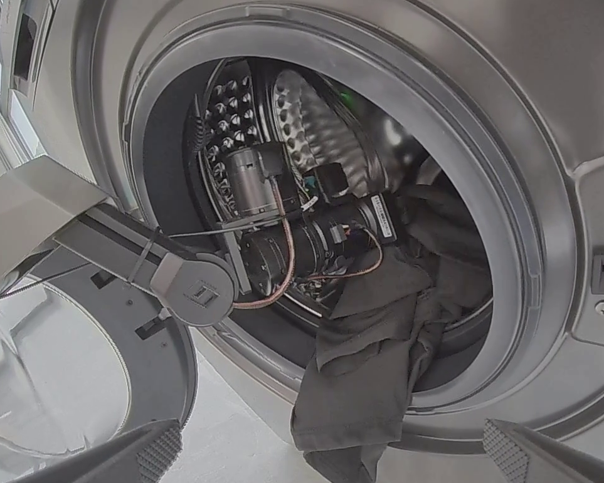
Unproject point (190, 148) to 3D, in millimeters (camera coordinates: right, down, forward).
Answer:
(-103, -87, 292)

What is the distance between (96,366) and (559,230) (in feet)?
1.403

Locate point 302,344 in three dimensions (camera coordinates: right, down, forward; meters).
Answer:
(0.000, 0.114, 0.349)

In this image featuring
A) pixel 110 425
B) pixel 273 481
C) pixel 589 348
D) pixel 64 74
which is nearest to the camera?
pixel 589 348

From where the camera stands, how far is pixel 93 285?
0.314 m

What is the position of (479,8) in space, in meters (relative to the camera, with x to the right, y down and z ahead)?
(0.054, -0.074, 0.081)

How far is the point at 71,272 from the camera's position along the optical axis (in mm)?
304

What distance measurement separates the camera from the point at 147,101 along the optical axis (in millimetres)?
196

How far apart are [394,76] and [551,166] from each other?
0.066 metres

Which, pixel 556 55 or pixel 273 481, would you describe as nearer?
pixel 556 55

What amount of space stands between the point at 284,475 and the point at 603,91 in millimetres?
699

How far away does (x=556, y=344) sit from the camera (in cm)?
13.2

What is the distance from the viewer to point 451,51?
0.096m

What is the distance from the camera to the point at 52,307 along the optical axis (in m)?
0.294

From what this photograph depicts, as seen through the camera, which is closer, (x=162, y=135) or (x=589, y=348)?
(x=589, y=348)

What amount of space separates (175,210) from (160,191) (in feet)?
0.094

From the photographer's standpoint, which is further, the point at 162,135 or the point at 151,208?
the point at 151,208

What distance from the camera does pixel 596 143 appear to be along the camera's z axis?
0.082 meters

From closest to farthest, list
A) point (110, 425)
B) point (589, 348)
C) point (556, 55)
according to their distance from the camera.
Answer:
point (556, 55) → point (589, 348) → point (110, 425)

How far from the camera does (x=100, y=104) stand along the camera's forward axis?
0.234 metres

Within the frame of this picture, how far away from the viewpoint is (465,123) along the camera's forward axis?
107 millimetres

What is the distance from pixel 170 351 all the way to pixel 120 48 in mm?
311

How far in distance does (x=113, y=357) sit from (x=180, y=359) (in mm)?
80
